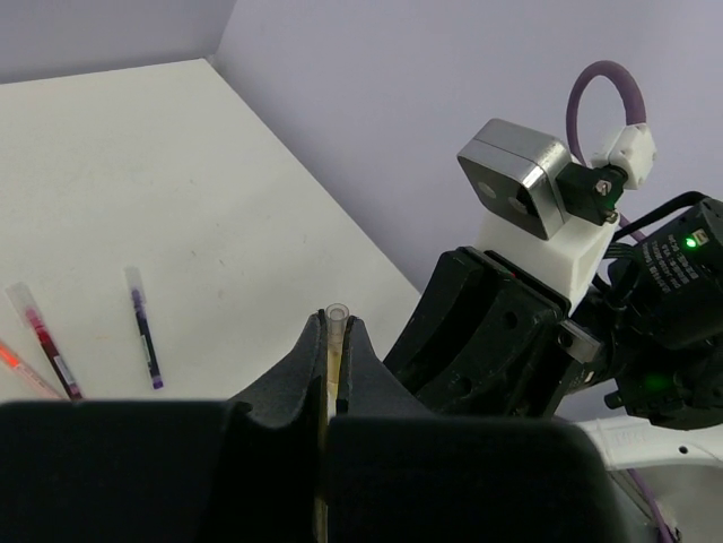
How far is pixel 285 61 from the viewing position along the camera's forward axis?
74.1 centimetres

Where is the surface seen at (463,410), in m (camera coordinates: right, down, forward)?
(0.042, 0.055, 0.178)

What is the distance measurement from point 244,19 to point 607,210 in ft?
2.495

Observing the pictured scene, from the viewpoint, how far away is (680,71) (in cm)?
51.0

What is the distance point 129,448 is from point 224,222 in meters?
0.611

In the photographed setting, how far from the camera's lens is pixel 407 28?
24.74 inches

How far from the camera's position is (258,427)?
41 millimetres

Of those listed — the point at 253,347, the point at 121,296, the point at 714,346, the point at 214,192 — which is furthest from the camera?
the point at 214,192

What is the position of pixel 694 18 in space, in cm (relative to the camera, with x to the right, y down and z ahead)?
(36.8, -28.1, 48.4)

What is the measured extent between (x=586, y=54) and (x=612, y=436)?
1.483 feet

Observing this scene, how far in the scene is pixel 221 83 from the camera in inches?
29.92

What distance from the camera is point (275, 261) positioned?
63.0 cm

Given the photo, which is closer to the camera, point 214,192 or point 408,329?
point 408,329

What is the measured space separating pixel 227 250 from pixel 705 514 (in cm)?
104.7

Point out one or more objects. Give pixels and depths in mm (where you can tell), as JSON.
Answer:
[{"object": "purple pen", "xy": [142, 328], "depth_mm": 470}, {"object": "orange pen", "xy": [9, 360]}, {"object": "red pen", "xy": [45, 345], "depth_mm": 409}, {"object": "clear cap", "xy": [338, 315]}]

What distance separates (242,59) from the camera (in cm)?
77.8

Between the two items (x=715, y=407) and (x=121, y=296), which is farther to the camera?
(x=121, y=296)

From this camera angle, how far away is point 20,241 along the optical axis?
44.8 centimetres
